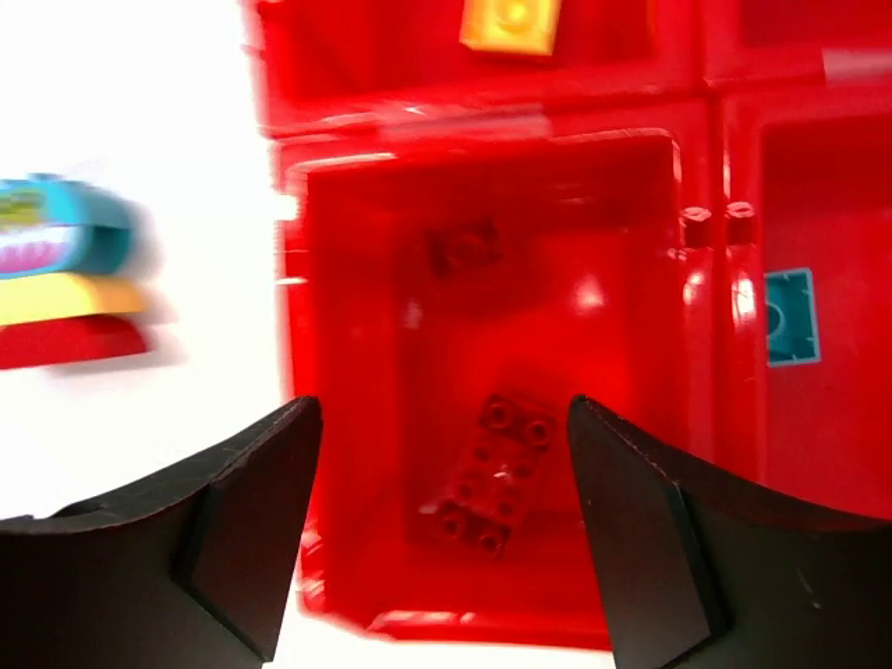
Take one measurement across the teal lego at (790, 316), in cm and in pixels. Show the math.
Real size ≈ 3.2 cm
Endpoints: (787, 270), (795, 365)
Apparent size = sqrt((795 - 787)^2 + (365 - 270)^2) = 95 px
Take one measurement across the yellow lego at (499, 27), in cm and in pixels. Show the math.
Real size ≈ 3.5 cm
Endpoints: (462, 27), (555, 27)
Apparent size = 555 - 462 = 93 px
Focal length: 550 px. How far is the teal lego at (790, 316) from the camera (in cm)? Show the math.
Distance = focal length * real size / apparent size = 550 * 3.2 / 95 = 18.5 cm
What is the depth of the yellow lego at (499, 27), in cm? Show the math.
Distance = focal length * real size / apparent size = 550 * 3.5 / 93 = 20.7 cm
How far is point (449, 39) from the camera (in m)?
0.220
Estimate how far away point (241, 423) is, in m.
0.248
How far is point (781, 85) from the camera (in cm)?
13.2
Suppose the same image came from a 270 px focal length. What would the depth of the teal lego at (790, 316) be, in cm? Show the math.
Distance = focal length * real size / apparent size = 270 * 3.2 / 95 = 9.1 cm
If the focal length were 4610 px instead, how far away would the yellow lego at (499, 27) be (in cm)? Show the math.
Distance = focal length * real size / apparent size = 4610 * 3.5 / 93 = 173.5 cm
